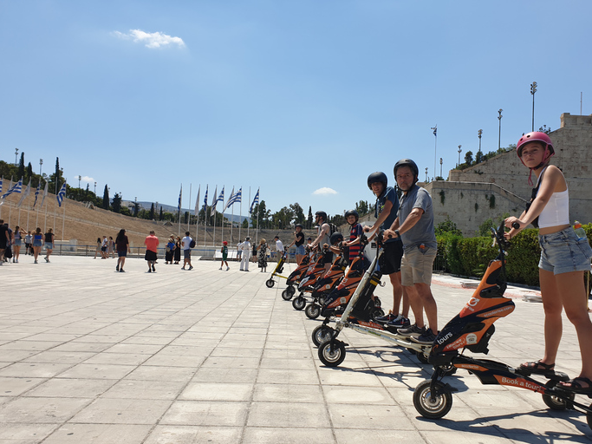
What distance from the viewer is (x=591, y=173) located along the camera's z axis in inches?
1567

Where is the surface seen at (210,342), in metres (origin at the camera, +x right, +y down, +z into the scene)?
(-0.98, 1.38, 4.83)

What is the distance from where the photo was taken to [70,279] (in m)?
11.9

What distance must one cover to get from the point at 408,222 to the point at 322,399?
5.34ft

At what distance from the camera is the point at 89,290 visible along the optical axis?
375 inches

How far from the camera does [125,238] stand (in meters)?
17.1

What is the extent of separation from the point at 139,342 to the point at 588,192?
153ft

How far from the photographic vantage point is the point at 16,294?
8.28 meters

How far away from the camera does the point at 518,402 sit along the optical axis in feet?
10.1

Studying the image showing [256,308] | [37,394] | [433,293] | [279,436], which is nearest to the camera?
[279,436]

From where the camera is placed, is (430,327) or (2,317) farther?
(2,317)

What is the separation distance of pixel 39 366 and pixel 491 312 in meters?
3.67

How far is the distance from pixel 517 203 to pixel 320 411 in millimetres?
38491

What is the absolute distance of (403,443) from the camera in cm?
231

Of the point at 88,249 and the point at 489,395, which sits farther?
the point at 88,249

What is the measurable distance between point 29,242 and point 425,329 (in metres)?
29.9

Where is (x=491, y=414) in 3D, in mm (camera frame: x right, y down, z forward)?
(1336, 1315, 2819)

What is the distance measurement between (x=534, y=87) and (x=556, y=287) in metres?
57.5

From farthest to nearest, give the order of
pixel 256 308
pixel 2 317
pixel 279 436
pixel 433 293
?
pixel 433 293
pixel 256 308
pixel 2 317
pixel 279 436

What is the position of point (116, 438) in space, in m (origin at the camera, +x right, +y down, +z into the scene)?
(-0.98, 1.18, 2.32)

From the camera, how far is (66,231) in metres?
74.0

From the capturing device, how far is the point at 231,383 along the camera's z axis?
3.32 meters

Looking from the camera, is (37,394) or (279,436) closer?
(279,436)
